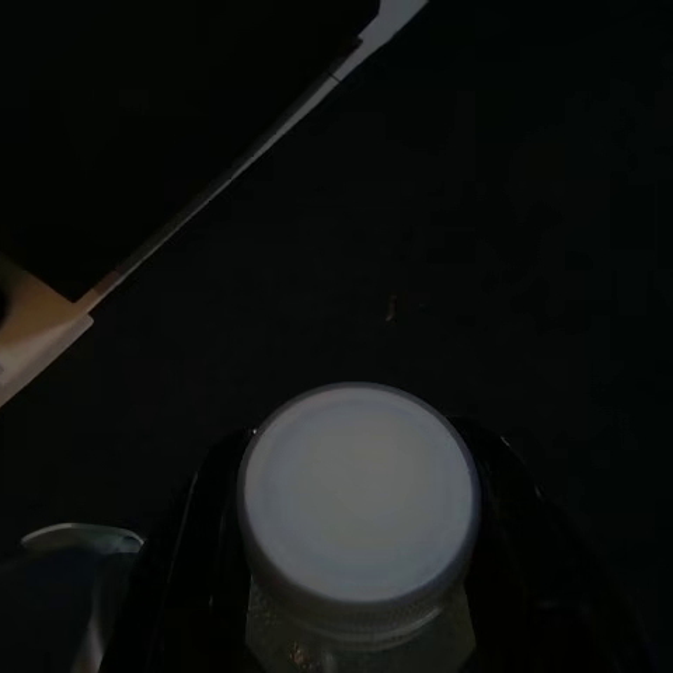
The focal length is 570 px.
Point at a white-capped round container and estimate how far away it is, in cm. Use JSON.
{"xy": [359, 487], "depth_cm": 7.4}
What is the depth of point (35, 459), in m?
0.633
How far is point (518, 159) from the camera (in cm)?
70.8
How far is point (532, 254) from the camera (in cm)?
68.2
